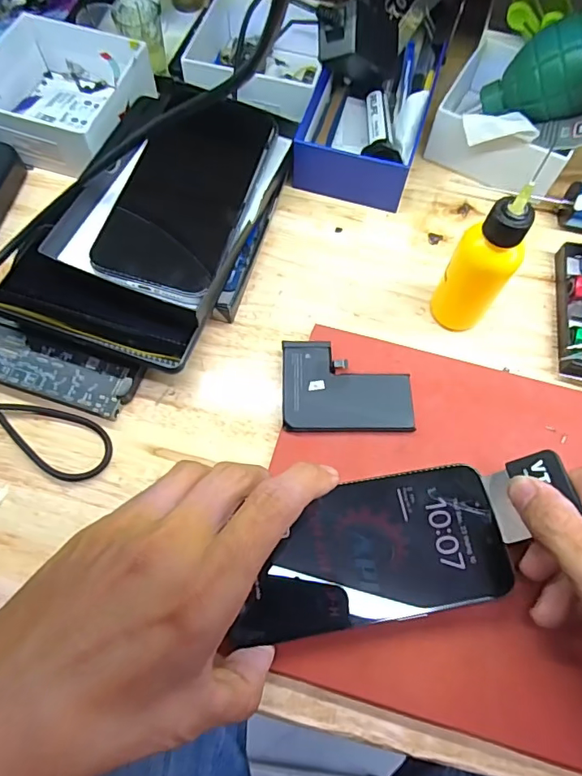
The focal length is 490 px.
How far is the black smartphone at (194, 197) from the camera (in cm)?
32.0
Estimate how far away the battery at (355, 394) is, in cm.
29.6
